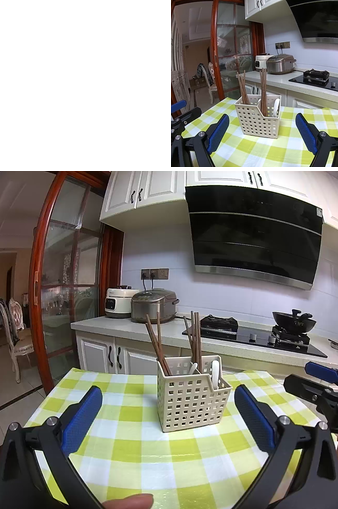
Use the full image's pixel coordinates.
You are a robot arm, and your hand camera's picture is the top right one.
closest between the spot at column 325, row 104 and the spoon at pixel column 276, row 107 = spoon at pixel column 276, row 107
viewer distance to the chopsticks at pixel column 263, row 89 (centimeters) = 32.4
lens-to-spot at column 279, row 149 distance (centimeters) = 24.6
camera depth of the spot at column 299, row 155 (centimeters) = 20.0
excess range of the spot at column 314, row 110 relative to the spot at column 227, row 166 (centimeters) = 22.8
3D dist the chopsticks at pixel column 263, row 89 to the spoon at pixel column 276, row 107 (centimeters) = 7.8
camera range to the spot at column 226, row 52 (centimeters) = 127.2
